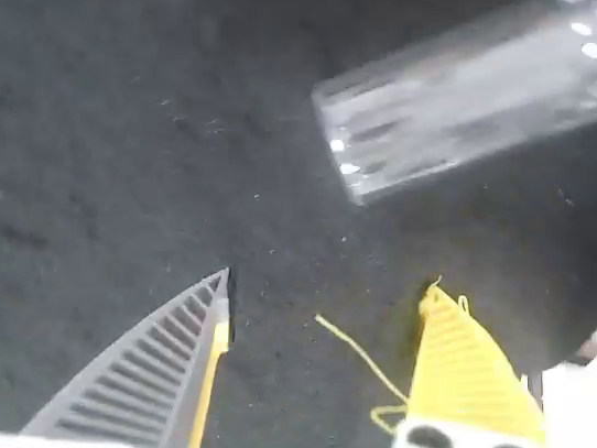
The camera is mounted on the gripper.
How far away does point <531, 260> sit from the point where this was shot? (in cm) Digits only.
20.0

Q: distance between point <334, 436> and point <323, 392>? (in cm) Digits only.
2.7

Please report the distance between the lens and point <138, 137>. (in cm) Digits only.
19.0

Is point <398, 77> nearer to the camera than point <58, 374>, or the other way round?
point <398, 77>

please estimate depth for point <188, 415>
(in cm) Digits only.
9.3

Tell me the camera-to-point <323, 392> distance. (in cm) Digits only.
23.2

